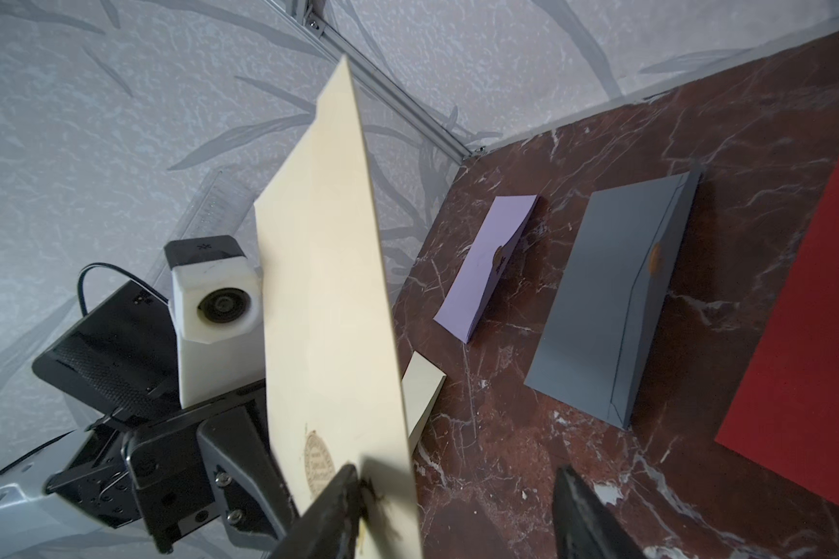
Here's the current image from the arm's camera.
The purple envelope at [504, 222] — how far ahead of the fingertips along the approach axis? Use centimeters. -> Still 42.8 centimeters.
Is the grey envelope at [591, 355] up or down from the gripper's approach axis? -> For pointing at the grey envelope at [591, 355], the required vertical shift in the gripper's own frame is down.
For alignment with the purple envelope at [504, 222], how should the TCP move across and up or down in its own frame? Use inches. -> Go 2.9 inches to the right and 1.8 inches down.
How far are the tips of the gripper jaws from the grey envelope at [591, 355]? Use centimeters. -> About 23.8 centimeters from the grey envelope at [591, 355].
